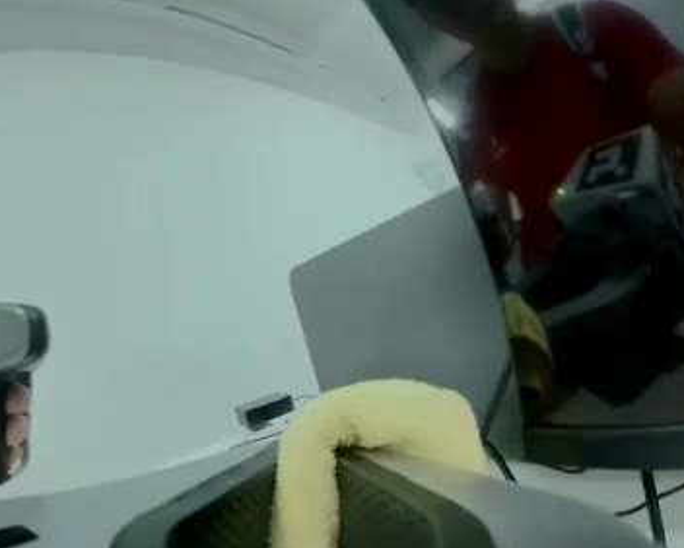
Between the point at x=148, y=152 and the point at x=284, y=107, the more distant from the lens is the point at x=284, y=107.
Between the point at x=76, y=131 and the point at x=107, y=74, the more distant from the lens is the point at x=107, y=74.
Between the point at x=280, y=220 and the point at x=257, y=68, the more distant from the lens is the point at x=257, y=68.
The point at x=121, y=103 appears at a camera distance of 1.087 metres.
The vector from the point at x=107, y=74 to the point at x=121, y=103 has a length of 0.235 metres.
